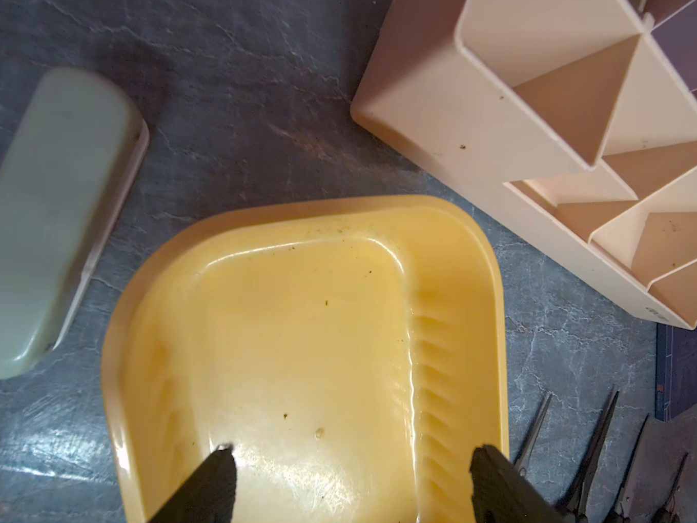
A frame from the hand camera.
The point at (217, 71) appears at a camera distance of 17.0 centimeters.
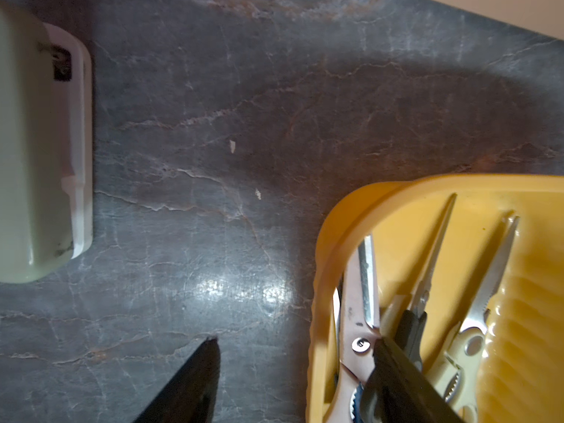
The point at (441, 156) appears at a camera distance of 14.8 centimeters.
